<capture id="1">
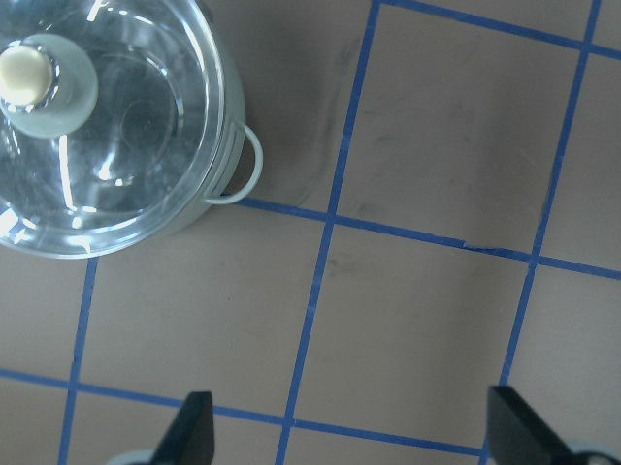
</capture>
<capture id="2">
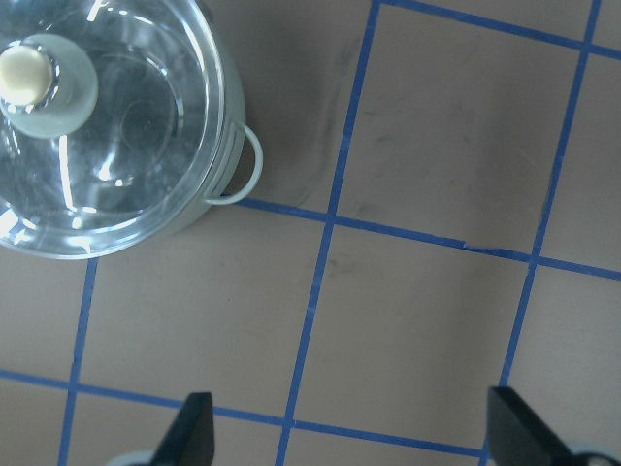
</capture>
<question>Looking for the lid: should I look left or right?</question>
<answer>Left</answer>
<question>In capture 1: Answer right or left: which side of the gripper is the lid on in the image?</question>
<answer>Left</answer>
